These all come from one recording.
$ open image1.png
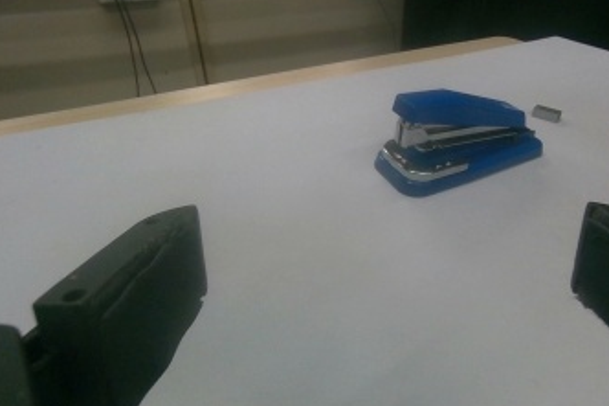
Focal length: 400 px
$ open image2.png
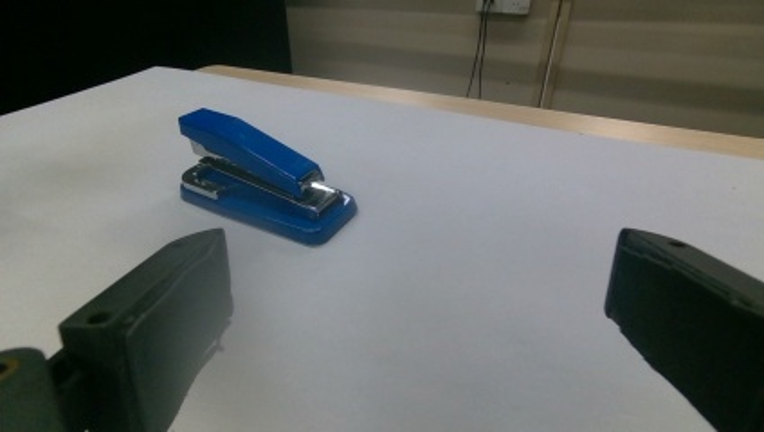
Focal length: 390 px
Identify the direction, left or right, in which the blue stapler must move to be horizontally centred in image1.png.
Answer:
Left.
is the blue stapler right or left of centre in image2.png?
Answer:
Left.
